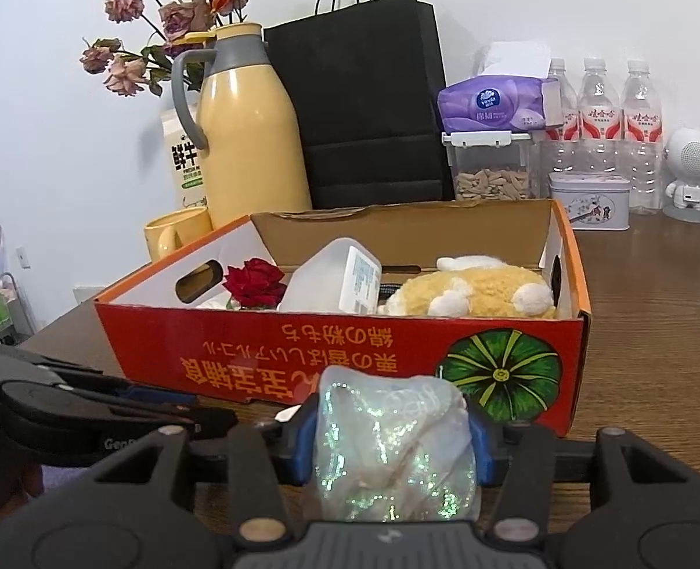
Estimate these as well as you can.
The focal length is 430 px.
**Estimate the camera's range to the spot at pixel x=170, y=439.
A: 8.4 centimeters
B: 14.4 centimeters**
A

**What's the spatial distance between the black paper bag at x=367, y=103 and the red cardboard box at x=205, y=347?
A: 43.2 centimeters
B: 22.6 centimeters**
A

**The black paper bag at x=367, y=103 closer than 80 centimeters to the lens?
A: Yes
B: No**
A

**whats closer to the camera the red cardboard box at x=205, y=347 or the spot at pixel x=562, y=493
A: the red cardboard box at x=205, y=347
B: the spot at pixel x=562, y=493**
B

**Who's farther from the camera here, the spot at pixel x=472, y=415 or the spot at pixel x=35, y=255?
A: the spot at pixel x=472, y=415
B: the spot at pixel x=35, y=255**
B

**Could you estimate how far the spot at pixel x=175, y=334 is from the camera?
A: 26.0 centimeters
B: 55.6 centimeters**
A

